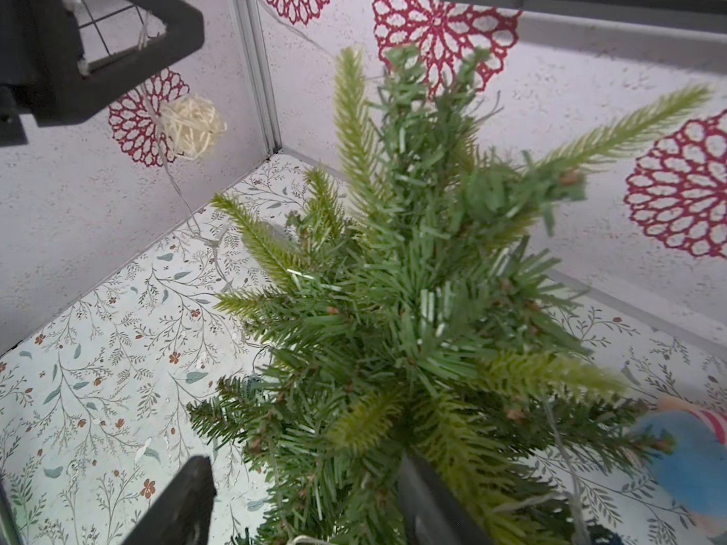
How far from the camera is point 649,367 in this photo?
498 mm

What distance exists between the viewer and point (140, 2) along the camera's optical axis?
0.452 ft

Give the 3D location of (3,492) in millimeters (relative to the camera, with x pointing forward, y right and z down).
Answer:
(366, -457, 263)

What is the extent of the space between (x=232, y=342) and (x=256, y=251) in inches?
12.64

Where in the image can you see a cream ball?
(191, 126)

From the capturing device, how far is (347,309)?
0.601ft

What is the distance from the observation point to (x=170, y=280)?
22.61 inches

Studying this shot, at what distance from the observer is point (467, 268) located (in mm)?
152

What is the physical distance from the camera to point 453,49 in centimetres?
51.1

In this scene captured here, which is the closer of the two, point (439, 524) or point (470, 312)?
point (439, 524)

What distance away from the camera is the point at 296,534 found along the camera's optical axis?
0.562ft

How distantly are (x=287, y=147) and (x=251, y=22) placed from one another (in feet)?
0.83

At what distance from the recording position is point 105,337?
501 millimetres

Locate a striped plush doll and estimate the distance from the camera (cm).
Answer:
[717,471], 36.3 cm

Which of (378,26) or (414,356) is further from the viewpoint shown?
(378,26)

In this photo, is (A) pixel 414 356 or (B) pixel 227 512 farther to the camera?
(B) pixel 227 512

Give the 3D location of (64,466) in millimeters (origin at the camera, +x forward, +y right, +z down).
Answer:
(388, -388, 236)

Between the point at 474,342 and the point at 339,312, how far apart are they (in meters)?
0.07
